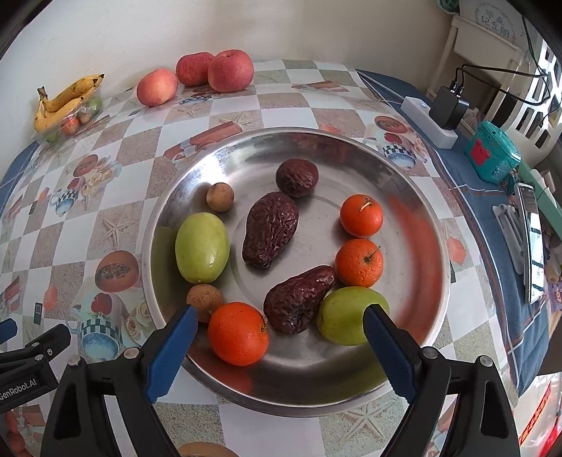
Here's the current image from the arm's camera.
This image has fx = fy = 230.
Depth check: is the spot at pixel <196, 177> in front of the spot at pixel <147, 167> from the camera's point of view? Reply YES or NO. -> YES
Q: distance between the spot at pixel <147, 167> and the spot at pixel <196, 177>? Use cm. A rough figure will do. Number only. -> 9
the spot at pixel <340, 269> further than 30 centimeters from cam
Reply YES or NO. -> NO
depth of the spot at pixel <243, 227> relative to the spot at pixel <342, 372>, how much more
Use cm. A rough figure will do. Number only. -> 6
